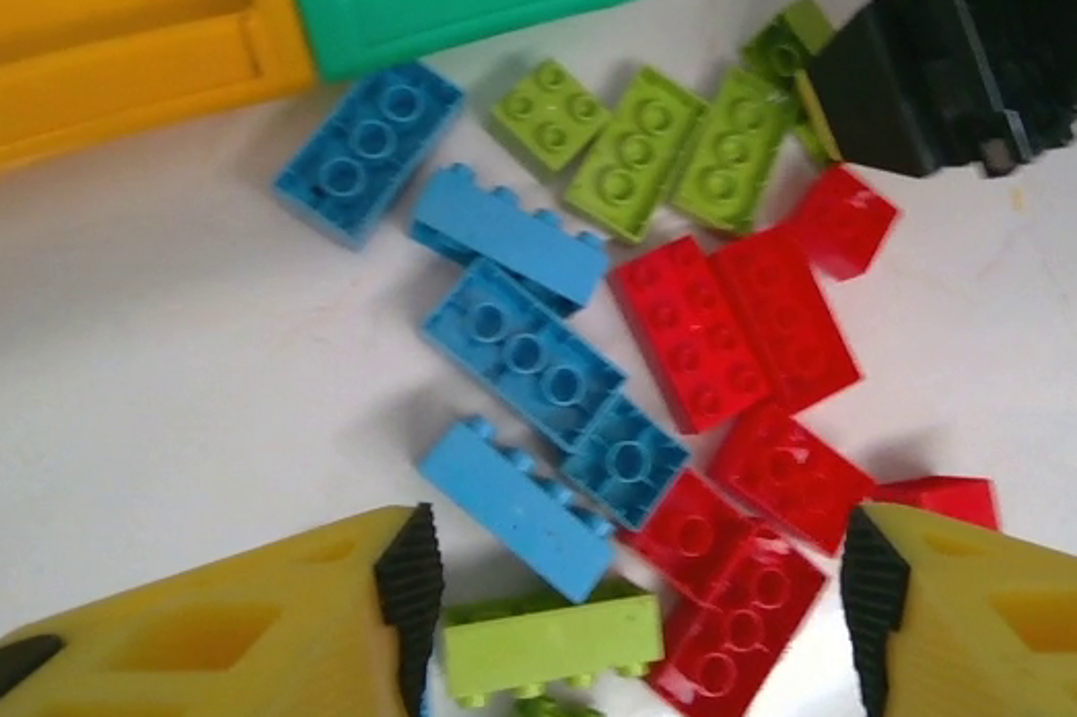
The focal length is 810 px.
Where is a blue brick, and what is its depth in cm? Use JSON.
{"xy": [357, 163], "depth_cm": 26.2}
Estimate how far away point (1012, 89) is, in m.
0.232
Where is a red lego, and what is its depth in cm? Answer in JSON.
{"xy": [703, 363], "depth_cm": 27.8}
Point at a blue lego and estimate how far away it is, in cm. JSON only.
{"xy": [489, 326], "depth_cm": 26.4}
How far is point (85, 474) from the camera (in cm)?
24.0
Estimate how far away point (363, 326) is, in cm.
27.1
